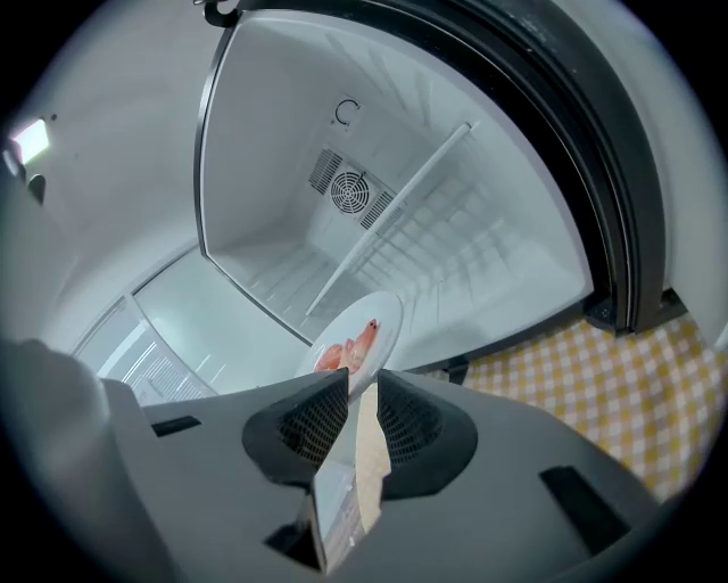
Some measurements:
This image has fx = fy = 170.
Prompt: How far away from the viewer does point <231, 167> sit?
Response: 18.4 cm

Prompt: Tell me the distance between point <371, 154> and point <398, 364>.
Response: 36.8 cm

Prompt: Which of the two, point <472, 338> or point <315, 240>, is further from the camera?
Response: point <315, 240>

